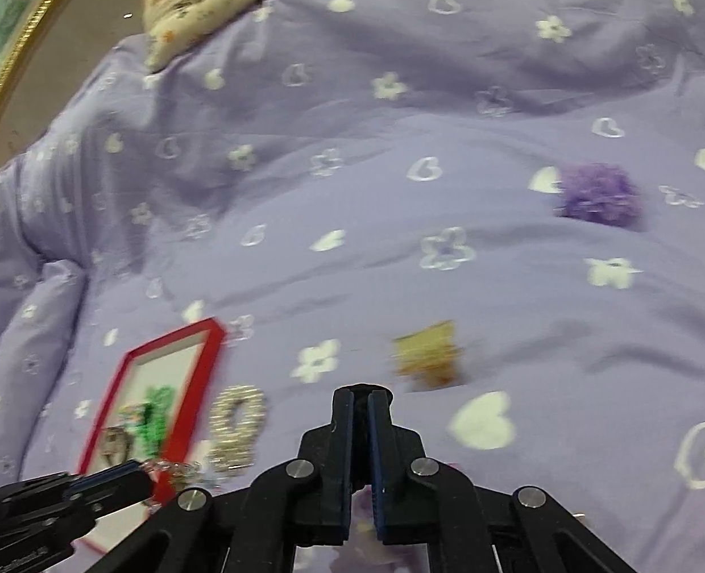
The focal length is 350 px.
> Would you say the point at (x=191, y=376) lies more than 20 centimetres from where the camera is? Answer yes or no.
yes
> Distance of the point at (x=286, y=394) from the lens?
27.6 centimetres
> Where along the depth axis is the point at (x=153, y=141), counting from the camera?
49.3 centimetres
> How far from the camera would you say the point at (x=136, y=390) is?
40.8 centimetres
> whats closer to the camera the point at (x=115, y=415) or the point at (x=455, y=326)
the point at (x=455, y=326)
